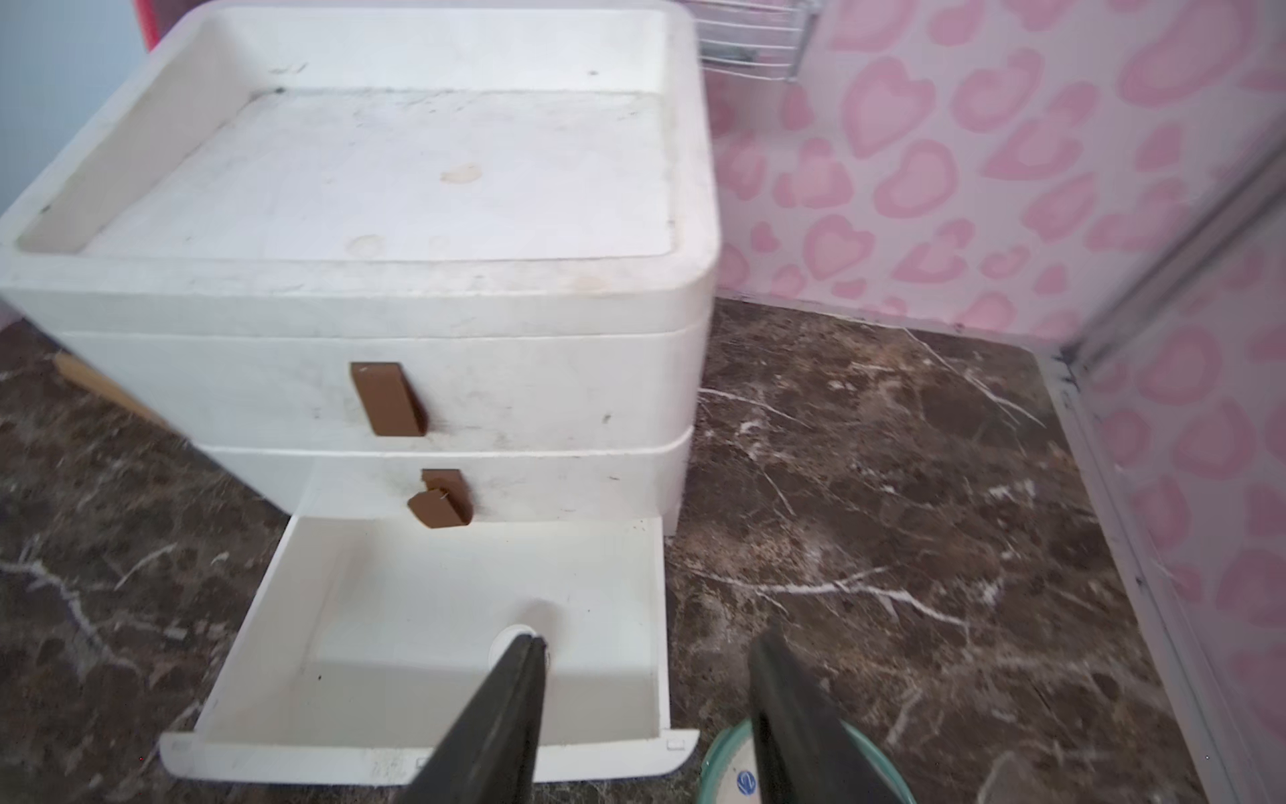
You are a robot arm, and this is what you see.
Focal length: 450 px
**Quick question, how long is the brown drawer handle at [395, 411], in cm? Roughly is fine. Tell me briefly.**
It comes to about 3 cm.

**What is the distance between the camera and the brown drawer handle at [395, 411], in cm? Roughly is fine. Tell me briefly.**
19 cm, roughly.

